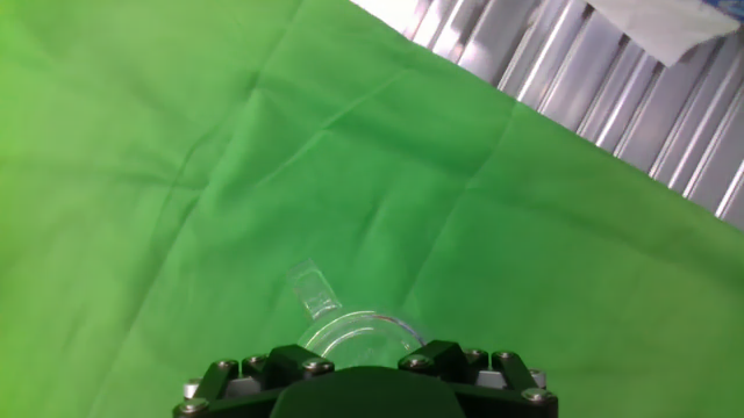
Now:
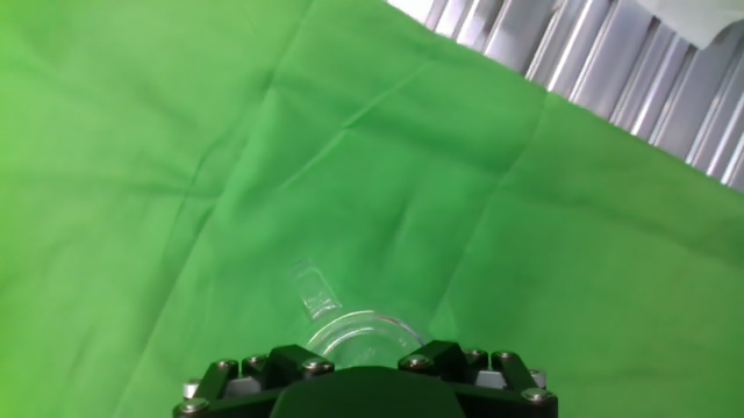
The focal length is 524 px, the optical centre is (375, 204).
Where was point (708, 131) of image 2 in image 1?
[671, 145]
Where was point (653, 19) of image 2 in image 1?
[623, 36]
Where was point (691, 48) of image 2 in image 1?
[658, 65]
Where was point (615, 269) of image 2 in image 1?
[575, 272]
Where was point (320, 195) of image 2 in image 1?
[297, 191]
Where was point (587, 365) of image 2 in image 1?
[545, 360]
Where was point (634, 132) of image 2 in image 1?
[598, 144]
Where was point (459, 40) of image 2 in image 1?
[435, 50]
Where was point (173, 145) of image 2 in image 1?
[162, 140]
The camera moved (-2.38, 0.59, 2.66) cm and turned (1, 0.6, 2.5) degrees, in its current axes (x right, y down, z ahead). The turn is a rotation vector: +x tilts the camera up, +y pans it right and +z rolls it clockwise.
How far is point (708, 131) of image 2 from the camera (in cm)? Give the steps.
Match in image 1: (671, 145)
Lens distortion: small
With the camera's turn undone = (671, 145) rotated by (-1, -0.6, -2.5) degrees = (661, 142)
Disparity in x = 661 - 708 = -47 px
Pixels from centre = 661 - 375 = 286 px
Depth = (focal length * move right - pixels from centre * move ahead) / disparity = (524 * (-2.38) - 286 * 2.66) / (-47) = (-1247.12 - 760.76) / (-47) = -2007.88 / (-47) = 42.7 cm
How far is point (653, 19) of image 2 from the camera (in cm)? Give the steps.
Match in image 1: (623, 36)
Lens distortion: small
With the camera's turn undone = (623, 36) rotated by (-1, -0.6, -2.5) degrees = (608, 36)
Disparity in x = 608 - 653 = -45 px
Pixels from centre = 608 - 375 = 233 px
Depth = (focal length * move right - pixels from centre * move ahead) / disparity = (524 * (-2.38) - 233 * 2.66) / (-45) = (-1247.12 - 619.78) / (-45) = -1866.9 / (-45) = 41.5 cm
